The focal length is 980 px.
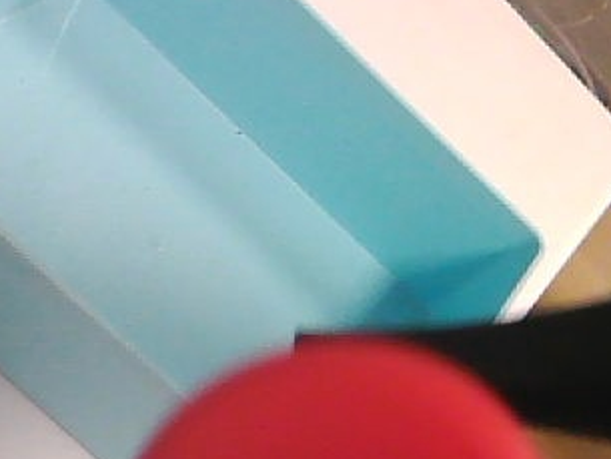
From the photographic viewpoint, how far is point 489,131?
0.771 meters

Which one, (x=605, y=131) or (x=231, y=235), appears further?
(x=605, y=131)

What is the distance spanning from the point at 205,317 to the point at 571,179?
15.12 inches

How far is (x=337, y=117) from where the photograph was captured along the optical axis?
58.9 cm

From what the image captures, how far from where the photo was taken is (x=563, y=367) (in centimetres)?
13.3

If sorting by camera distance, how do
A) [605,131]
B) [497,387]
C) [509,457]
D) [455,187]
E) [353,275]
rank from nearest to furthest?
1. [509,457]
2. [497,387]
3. [455,187]
4. [353,275]
5. [605,131]

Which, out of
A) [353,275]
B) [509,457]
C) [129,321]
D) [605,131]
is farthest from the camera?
[605,131]

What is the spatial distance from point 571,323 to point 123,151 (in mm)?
467

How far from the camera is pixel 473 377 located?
13.5cm

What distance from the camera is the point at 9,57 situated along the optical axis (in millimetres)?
573

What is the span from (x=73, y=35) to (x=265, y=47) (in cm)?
11.1

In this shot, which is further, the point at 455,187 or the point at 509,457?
the point at 455,187

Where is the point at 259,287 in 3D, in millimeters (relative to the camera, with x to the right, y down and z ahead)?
(-26, 34, 575)

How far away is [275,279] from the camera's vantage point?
22.99 inches

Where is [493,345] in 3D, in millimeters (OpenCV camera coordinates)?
(27, 16, 136)

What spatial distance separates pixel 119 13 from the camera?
2.060 feet

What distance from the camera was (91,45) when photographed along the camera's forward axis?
0.604 m

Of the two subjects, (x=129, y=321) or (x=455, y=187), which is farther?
(x=455, y=187)

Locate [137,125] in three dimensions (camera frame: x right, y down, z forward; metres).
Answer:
(-0.096, -0.060, 0.591)

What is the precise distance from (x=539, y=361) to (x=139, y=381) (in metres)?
0.298

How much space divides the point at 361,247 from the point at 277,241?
6.1 cm

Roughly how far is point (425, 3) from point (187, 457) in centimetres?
75.9

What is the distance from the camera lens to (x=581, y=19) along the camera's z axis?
3.267 ft
